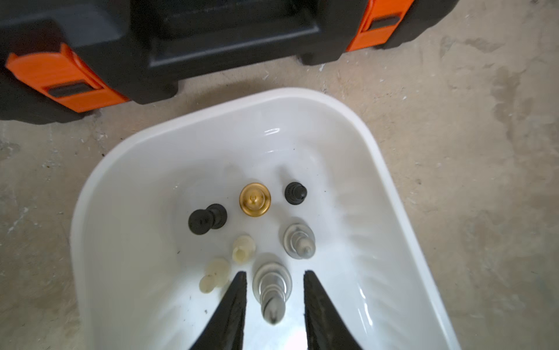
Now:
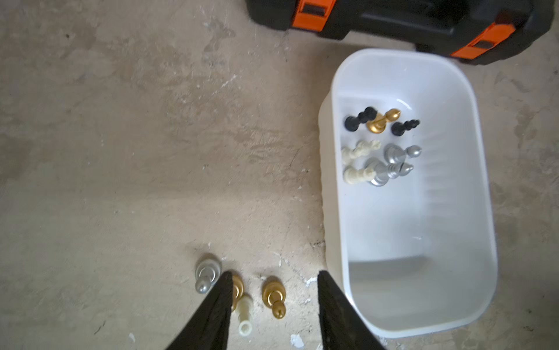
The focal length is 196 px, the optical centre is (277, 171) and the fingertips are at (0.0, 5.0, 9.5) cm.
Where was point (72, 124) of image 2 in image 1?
out of view
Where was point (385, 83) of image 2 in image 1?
[230, 145]
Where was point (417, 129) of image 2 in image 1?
[327, 182]
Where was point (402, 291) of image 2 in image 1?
out of view
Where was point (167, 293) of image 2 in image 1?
out of view
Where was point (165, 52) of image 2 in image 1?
out of view
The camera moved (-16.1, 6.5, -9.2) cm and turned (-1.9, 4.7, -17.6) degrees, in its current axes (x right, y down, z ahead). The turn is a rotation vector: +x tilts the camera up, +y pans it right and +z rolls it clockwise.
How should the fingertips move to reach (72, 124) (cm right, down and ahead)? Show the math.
Same point in image 1: out of view, so can't triangulate
Depth ≈ 19.6 cm
Right of the camera ≈ -20.6 cm
Down from the camera ≈ -4.4 cm
From the fingertips = (right, down, depth) - fingertips = (-20.6, -4.4, 19.6) - (0.0, 5.0, 9.5) = (-20.6, -9.4, 10.1) cm
Is that point where the fingertips would close? no
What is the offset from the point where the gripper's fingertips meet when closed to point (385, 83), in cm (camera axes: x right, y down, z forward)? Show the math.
Same point in image 1: (230, 145)
Lens distortion: small
Corrected for the turn = (230, 145) rotated by (1.9, -4.7, 17.6) degrees = (224, 122)
Shift in x = 224 - 385 = -161 px
Pixels from centre = 224 - 277 = -53 px
Depth = (focal length * move right - pixels from centre * move ahead) / shift = (196 * (-16.1) - (-53) * (-9.2)) / (-161) = (-3155.6 - 487.6) / (-161) = -3643.2 / (-161) = 22.6 cm
Right of the camera ≈ 12.4 cm
Down from the camera ≈ -9.6 cm
From the fingertips = (right, down, depth) - fingertips = (12.4, -9.6, 22.6) - (0.0, 5.0, 9.5) = (12.4, -14.6, 13.1) cm
Is that point where the fingertips would close? no
